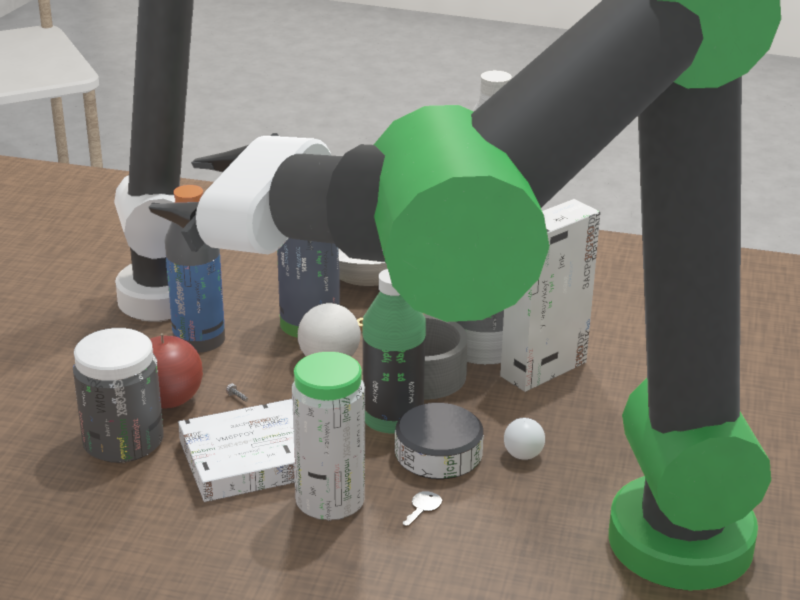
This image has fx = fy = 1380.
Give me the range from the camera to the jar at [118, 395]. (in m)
1.28 m
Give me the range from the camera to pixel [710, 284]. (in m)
1.05 m
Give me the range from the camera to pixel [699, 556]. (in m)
1.17 m
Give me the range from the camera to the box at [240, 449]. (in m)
1.31 m
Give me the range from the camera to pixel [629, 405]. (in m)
1.21 m
